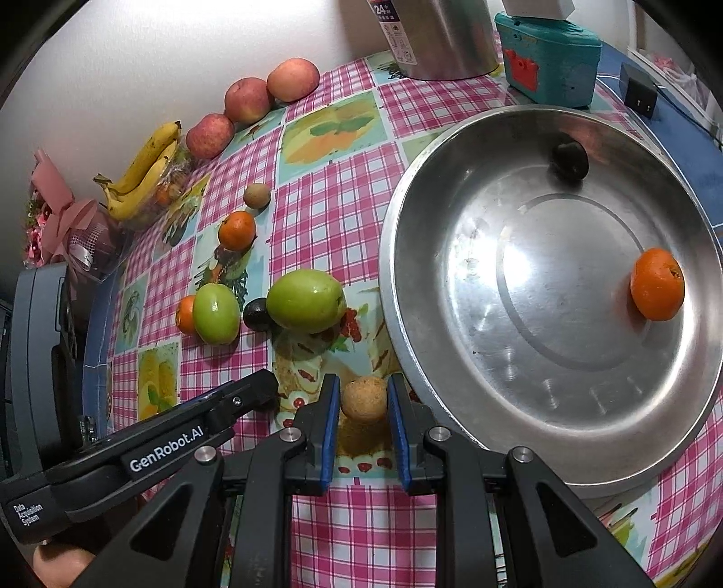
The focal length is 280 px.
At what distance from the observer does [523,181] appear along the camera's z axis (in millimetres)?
149

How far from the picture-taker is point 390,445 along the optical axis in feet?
0.462

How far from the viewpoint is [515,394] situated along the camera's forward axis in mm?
122

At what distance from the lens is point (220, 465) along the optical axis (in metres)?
0.062

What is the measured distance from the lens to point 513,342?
0.131m

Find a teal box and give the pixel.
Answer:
(547, 59)

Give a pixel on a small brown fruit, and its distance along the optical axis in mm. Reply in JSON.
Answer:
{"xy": [364, 400], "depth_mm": 114}

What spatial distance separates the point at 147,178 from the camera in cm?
31.0

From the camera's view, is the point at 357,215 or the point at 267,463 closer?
the point at 267,463

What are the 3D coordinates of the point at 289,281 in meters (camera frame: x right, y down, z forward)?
(-0.041, -0.017, 0.156)

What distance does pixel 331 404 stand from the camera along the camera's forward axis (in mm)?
93

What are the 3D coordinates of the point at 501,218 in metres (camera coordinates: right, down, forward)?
(0.088, -0.058, 0.150)

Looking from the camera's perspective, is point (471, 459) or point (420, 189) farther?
point (420, 189)

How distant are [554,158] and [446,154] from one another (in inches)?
3.15

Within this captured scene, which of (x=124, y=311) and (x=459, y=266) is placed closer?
(x=459, y=266)

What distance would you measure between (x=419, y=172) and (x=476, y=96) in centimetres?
14.8

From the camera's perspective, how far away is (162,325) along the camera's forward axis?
26.5 cm

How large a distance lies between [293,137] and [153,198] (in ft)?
0.889

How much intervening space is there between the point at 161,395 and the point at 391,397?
0.898 feet
